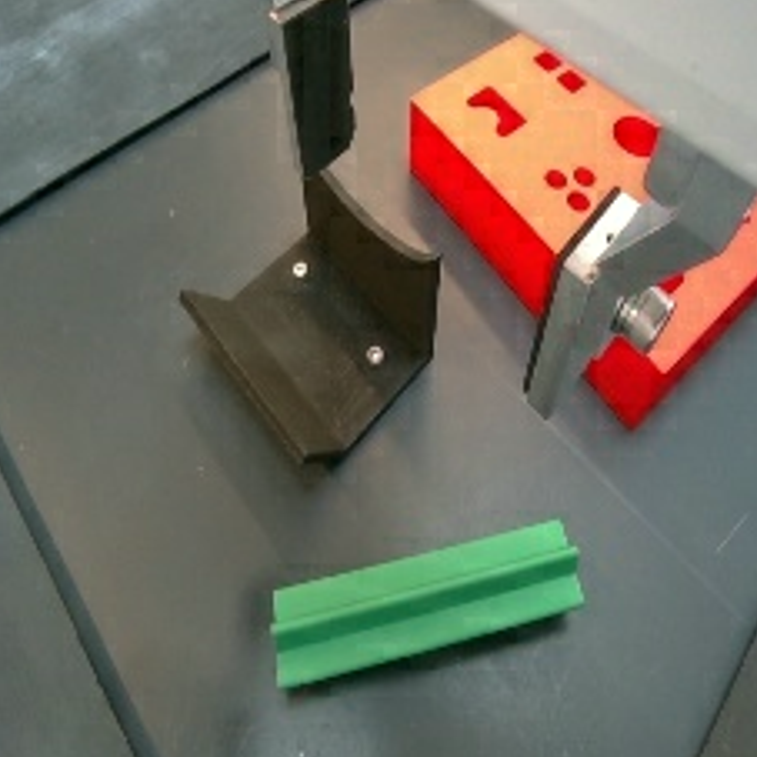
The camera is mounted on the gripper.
how long is the green bar
Give it in cm.
Based on the photo, the length of the green bar is estimated at 14.9 centimetres.
From the camera, how far is the red board (cm)?
The red board sits 36.4 centimetres from the camera.
distance camera the green bar
Give it in cm.
From the lens, the green bar is about 24.9 centimetres away.
